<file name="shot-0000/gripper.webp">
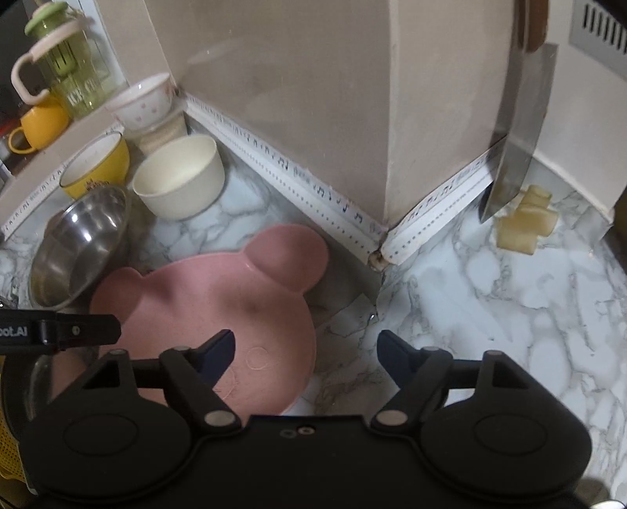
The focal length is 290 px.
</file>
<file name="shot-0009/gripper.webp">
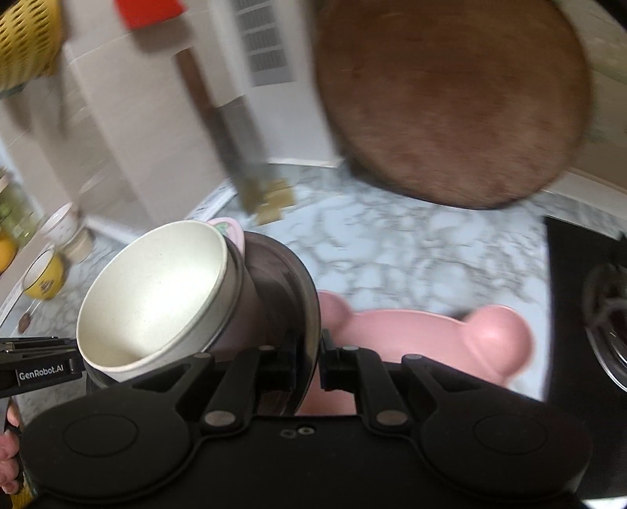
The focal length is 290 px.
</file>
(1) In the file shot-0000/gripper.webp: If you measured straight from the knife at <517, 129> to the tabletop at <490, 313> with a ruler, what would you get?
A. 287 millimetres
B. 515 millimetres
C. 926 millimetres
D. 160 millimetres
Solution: D
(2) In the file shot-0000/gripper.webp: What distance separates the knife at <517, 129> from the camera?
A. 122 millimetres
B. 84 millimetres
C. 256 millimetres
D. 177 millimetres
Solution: D
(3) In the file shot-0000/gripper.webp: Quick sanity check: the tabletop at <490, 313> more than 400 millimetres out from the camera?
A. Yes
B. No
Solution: B
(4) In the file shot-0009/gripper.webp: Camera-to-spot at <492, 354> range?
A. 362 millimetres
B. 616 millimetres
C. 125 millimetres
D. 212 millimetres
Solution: D
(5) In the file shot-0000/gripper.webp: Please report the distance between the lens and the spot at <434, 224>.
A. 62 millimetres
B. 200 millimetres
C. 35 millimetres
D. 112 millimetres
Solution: B
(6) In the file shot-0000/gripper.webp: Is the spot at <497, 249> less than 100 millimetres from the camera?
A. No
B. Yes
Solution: A
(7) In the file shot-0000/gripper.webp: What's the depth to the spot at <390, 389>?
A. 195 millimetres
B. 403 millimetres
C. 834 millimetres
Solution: A
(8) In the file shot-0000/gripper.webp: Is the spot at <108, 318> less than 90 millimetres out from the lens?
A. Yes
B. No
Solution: B
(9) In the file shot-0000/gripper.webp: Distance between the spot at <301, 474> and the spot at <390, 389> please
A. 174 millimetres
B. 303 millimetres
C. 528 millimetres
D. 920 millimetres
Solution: A
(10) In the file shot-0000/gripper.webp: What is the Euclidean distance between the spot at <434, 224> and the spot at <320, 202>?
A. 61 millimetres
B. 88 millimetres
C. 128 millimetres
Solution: B
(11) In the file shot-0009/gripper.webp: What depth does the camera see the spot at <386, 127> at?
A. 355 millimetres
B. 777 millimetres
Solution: A
